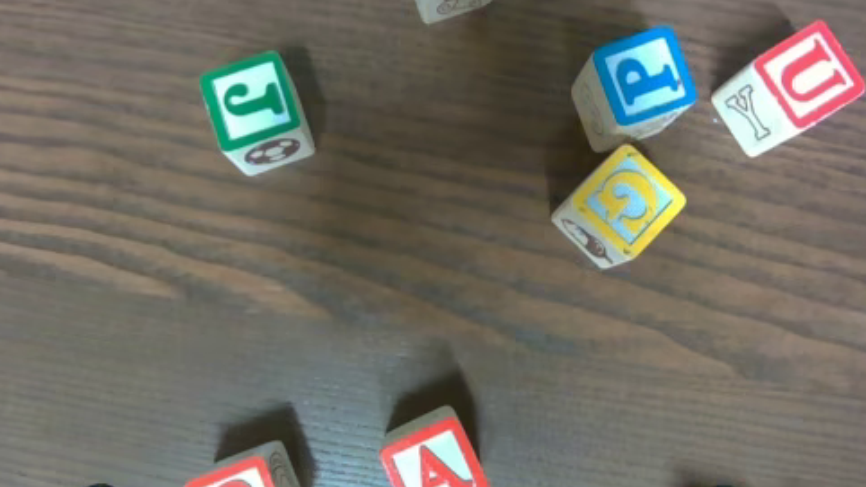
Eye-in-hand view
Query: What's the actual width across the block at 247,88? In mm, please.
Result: I'd estimate 31mm.
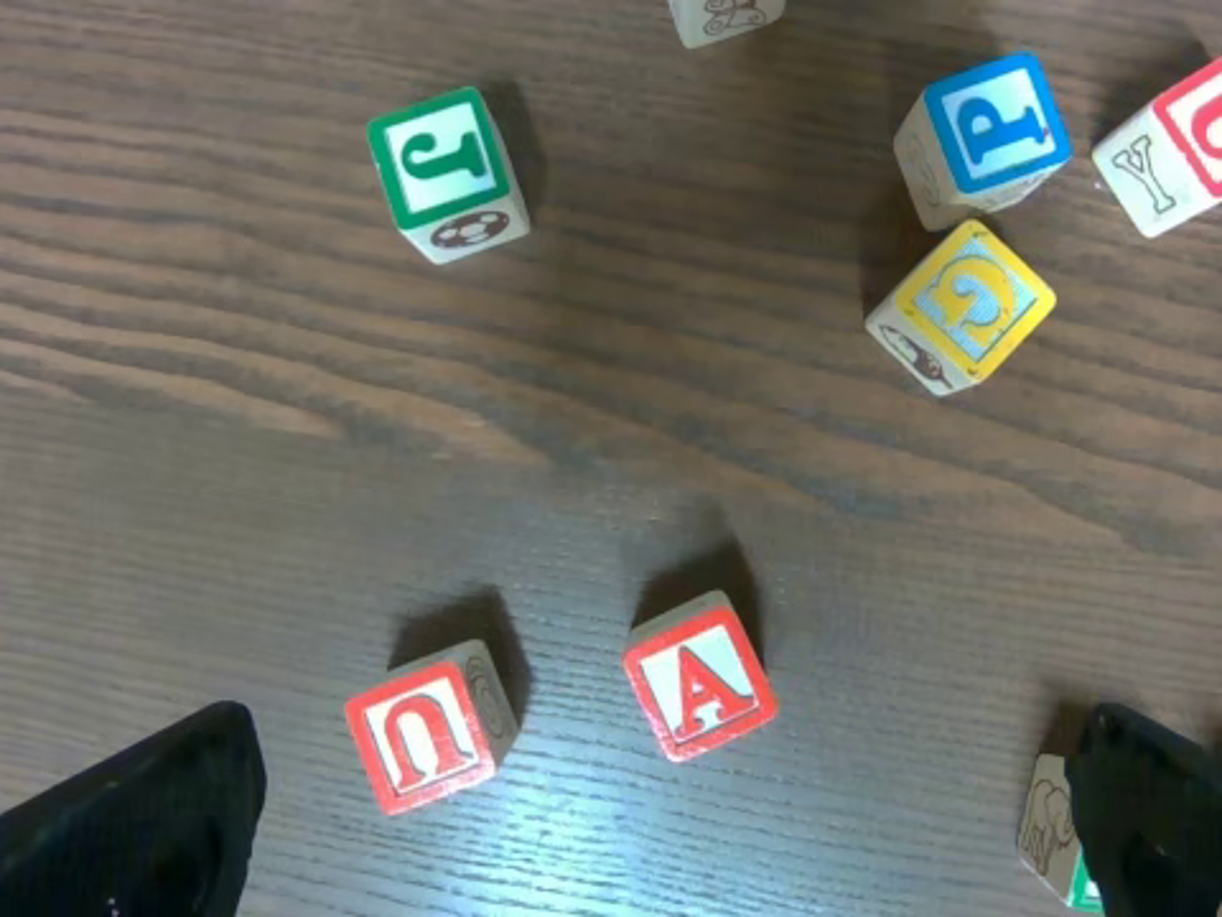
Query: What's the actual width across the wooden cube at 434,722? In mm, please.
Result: I'd estimate 37mm.
